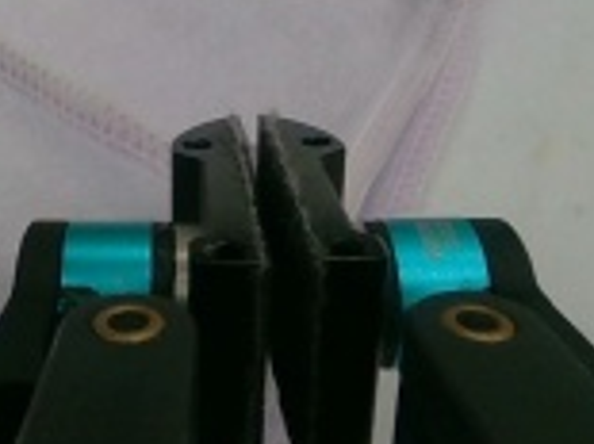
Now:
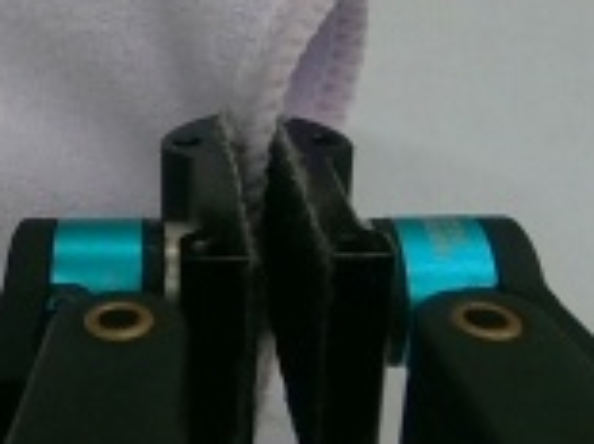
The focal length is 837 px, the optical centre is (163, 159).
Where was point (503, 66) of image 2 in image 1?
out of view
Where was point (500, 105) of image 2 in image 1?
out of view
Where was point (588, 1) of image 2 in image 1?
out of view
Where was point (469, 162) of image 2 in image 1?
out of view
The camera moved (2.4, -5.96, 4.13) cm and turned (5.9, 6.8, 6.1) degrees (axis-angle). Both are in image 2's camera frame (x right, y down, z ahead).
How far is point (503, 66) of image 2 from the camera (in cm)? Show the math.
Same point in image 1: out of view, so can't triangulate
Depth ~ 18.7 cm
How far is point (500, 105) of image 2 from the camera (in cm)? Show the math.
Same point in image 1: out of view, so can't triangulate
Depth ~ 18.1 cm
